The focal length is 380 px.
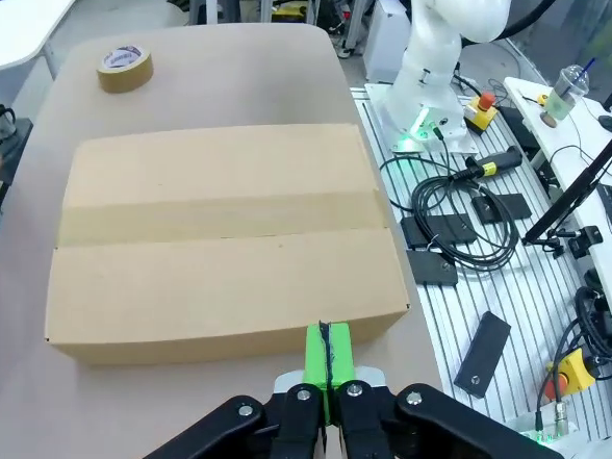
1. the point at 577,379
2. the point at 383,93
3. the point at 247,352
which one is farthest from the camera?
the point at 383,93

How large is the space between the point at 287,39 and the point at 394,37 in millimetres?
1434

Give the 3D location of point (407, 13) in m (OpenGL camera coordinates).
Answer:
(0.569, 1.214, -1.822)

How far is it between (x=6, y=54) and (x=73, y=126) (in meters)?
0.50

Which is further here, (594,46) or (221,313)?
(594,46)

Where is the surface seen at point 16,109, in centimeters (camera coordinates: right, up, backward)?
(-176.6, 74.9, -173.5)

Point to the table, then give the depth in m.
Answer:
(387, 353), 0.422 m

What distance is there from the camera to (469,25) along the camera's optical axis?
533 mm

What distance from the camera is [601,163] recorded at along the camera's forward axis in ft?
1.45

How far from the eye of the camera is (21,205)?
1.499ft

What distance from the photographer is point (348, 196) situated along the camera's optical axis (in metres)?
0.41

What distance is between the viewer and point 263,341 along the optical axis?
0.35 meters

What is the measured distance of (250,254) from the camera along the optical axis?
35.8 centimetres

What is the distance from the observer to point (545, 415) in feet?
1.58

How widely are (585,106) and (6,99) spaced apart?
301.5 cm

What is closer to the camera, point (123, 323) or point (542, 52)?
point (123, 323)

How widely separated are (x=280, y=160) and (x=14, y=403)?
0.44 metres

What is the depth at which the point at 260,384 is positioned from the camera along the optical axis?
385mm

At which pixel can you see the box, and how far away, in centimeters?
(221, 240), 36.1 centimeters
